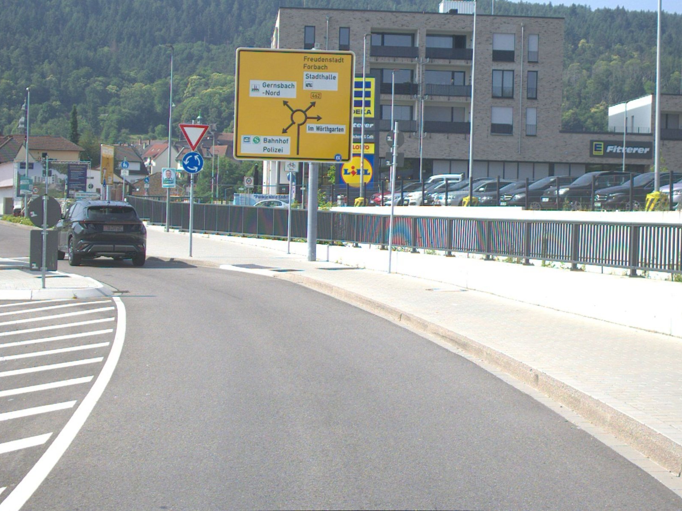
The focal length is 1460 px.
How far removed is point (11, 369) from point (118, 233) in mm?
21357

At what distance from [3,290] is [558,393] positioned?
15685 mm

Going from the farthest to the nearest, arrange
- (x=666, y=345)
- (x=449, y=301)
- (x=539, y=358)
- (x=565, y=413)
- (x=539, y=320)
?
1. (x=449, y=301)
2. (x=539, y=320)
3. (x=666, y=345)
4. (x=539, y=358)
5. (x=565, y=413)

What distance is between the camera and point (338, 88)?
126 feet

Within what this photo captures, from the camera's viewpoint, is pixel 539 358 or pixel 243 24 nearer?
pixel 539 358

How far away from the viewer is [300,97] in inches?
1509

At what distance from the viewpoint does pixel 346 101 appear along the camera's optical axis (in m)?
38.4

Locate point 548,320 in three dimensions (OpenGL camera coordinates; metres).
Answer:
(2.89, -0.90, -20.27)

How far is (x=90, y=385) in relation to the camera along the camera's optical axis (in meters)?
13.4

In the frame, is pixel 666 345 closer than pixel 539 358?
No

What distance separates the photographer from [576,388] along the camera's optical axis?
1250cm

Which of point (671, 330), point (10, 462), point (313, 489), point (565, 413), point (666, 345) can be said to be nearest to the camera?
point (313, 489)

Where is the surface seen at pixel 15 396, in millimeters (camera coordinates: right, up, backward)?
(-2785, -1204, -12558)

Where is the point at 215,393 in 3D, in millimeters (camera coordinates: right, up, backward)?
(-1119, -1231, -13088)

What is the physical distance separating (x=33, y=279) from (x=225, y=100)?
43.4 ft

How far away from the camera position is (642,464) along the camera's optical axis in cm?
946

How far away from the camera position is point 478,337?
17.5 m

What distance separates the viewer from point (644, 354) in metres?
15.4

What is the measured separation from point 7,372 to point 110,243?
21.3 meters

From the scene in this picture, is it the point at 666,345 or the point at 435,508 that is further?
the point at 666,345

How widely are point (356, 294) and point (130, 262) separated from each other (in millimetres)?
12200

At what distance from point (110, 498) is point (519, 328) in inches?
451

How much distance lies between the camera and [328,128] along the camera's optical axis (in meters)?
38.4
